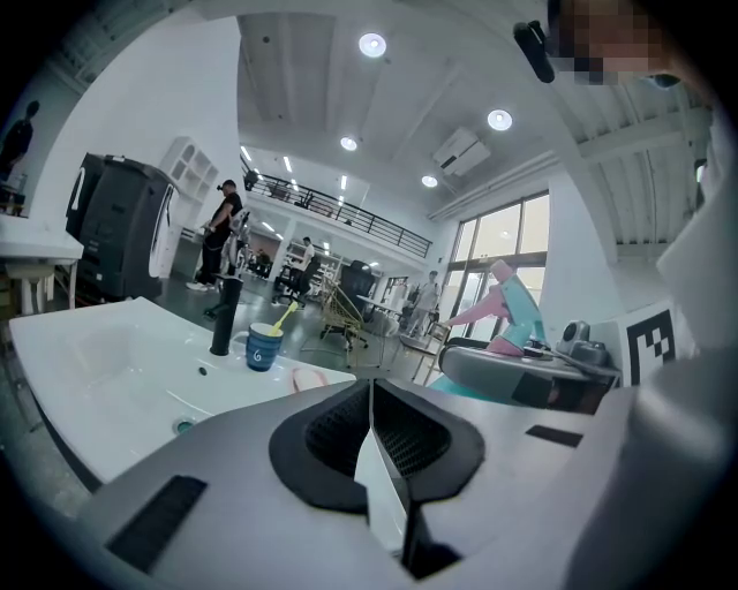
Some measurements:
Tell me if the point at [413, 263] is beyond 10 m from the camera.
No
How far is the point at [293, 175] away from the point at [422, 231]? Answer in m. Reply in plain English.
Around 5.07 m.
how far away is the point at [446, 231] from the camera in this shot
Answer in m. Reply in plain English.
Around 5.88 m.
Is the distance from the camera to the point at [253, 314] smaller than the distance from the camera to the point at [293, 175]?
Yes
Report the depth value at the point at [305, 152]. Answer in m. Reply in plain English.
The depth is 4.55 m.
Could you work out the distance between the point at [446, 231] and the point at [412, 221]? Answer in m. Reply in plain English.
Close to 1.32 m.
